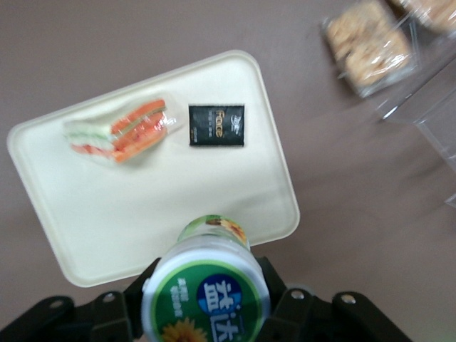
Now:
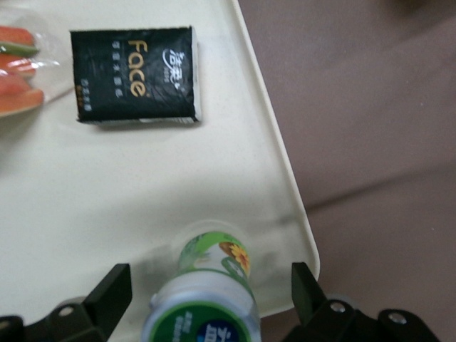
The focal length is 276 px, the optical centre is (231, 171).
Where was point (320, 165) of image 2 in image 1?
[302, 168]
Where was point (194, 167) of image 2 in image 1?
[240, 167]
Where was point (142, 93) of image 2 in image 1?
[220, 135]
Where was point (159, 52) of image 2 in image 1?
[229, 116]
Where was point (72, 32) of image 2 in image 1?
[189, 106]
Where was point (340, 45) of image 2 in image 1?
[314, 110]
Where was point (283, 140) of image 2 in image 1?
[284, 155]
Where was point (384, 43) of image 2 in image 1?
[336, 110]
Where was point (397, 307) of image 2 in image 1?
[338, 239]
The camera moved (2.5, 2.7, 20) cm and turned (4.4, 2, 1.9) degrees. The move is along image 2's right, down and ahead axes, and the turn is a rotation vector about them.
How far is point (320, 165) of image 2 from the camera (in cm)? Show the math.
Same point in image 1: (302, 168)
Lens distortion: small
Without the rotation = (302, 168) rotated by (-4.4, -2, -1.9) degrees = (292, 187)
Shift in x = 292 − 320 = -28 px
Pixels from centre = 292 − 231 = 61 px
Depth = (focal length × move right − pixels from centre × move ahead) ÷ shift = (276 × 2.5 − 61 × 20) ÷ (-28) = (690 − 1220) ÷ (-28) = -530 ÷ (-28) = 18.9 cm
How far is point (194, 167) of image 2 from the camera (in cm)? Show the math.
Same point in image 1: (240, 167)
Lens distortion: small
Without the rotation = (240, 167) rotated by (-4.4, -2, -1.9) degrees = (231, 188)
Shift in x = 231 − 194 = 37 px
Pixels from centre = 231 − 231 = 0 px
Depth = (focal length × move right − pixels from centre × move ahead) ÷ shift = (276 × 2.5 − 0 × 20) ÷ 37 = (690 − 0) ÷ 37 = 690 ÷ 37 = 18.6 cm
